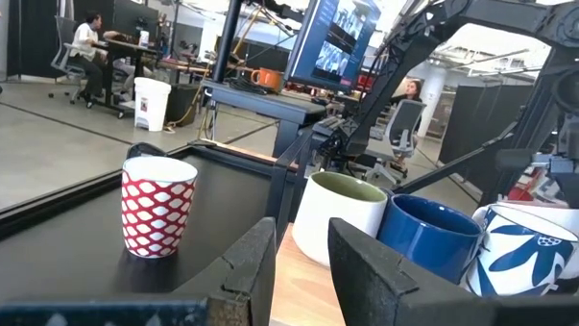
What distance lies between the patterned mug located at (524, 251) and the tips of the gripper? 13.1 in
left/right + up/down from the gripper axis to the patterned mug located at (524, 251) right: 9.9 in, then down: 5.0 in
